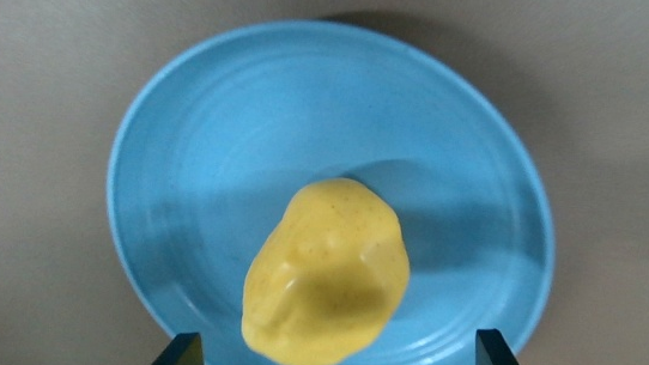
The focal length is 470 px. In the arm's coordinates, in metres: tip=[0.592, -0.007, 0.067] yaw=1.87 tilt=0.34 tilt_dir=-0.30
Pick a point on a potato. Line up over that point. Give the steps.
Potato: at (326, 289)
Going straight down, the gripper lands at: (356, 292)
Error right in the image: about -0.012 m
Error up in the image: about 0.003 m
Image right, in the arm's axes = (cos(yaw), sin(yaw)) = (cos(1.87), sin(1.87)) = (-0.295, 0.956)
Image up, in the arm's axes = (-sin(yaw), cos(yaw)) = (-0.956, -0.295)
Move = error right * image right + error up * image up = -0.012 * (-0.295, 0.956) + 0.003 * (-0.956, -0.295) = (0.001, -0.012) m
New position = tip + move = (0.592, -0.007) + (0.001, -0.012) = (0.593, -0.019) m
Length of the move = sqrt(0.001^2 + (-0.012)^2) = 0.012 m
Lined up already (within 0.02 m)? 0.012 < 0.02, so yes
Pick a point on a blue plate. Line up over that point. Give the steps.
Blue plate: at (200, 158)
Going straight down, the gripper lands at: (356, 292)
Error right in the image: about -0.080 m
Error up in the image: about 0.042 m
Image right, in the arm's axes = (cos(yaw), sin(yaw)) = (cos(1.87), sin(1.87)) = (-0.295, 0.956)
Image up, in the arm's axes = (-sin(yaw), cos(yaw)) = (-0.956, -0.295)
Move = error right * image right + error up * image up = -0.080 * (-0.295, 0.956) + 0.042 * (-0.956, -0.295) = (-0.017, -0.089) m
New position = tip + move = (0.592, -0.007) + (-0.017, -0.089) = (0.575, -0.096) m
Length of the move = sqrt((-0.017)^2 + (-0.089)^2) = 0.091 m
Lined up already (within 0.02 m)? 0.091 >= 0.02, so no
